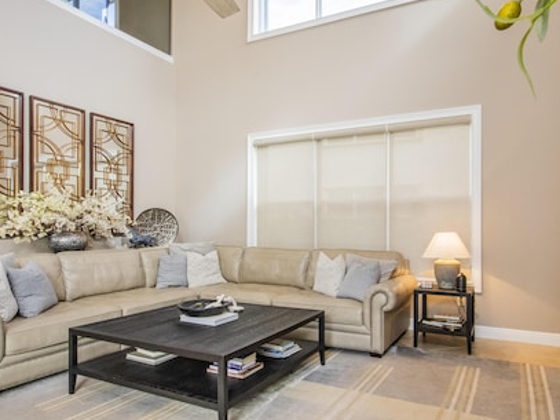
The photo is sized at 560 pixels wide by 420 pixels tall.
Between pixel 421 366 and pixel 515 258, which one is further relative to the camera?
pixel 515 258

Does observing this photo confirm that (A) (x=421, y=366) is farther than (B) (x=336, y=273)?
No

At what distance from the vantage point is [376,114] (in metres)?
4.53

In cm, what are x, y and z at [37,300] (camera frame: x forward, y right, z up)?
(309, -172, -65)

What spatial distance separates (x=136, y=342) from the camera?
2427 mm

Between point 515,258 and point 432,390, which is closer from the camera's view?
point 432,390

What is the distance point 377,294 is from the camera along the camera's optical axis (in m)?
3.33

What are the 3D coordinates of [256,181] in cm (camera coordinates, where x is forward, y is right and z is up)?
(533, -28, 35)

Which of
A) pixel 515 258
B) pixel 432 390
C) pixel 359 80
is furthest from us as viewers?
pixel 359 80

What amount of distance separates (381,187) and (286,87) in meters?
1.68

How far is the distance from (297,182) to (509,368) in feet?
9.54

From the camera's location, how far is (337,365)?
314 cm

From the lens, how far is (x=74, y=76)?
470 centimetres

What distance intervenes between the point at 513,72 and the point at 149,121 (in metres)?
4.24

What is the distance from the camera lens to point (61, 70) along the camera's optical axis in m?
4.57

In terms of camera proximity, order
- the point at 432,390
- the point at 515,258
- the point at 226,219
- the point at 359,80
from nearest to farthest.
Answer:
1. the point at 432,390
2. the point at 515,258
3. the point at 359,80
4. the point at 226,219

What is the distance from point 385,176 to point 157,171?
3014 millimetres

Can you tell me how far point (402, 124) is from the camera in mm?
4374

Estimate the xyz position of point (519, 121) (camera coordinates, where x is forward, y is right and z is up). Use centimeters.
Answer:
(383, 221, 81)

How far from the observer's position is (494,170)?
3.92 metres

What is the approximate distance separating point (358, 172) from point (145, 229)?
8.82 ft

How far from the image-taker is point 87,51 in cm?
484

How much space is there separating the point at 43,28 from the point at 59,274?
2529 millimetres
